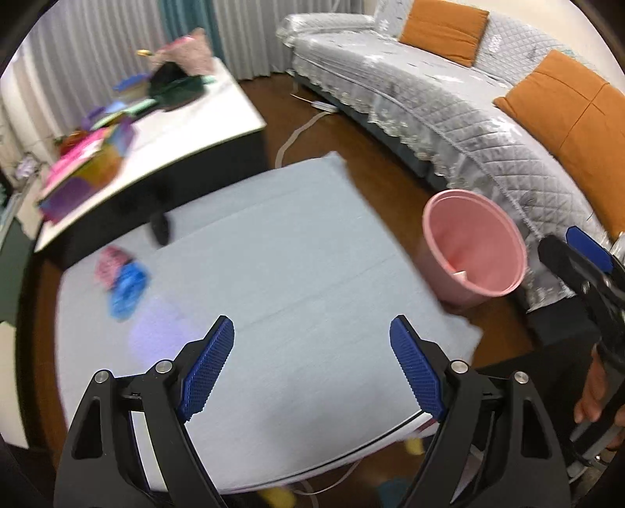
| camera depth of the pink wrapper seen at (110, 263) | 12.1 inches |
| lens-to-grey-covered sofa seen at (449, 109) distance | 19.6 inches |
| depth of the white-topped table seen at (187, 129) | 15.2 inches |
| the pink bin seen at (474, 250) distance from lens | 20.3 inches |
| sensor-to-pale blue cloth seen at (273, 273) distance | 12.8 inches |
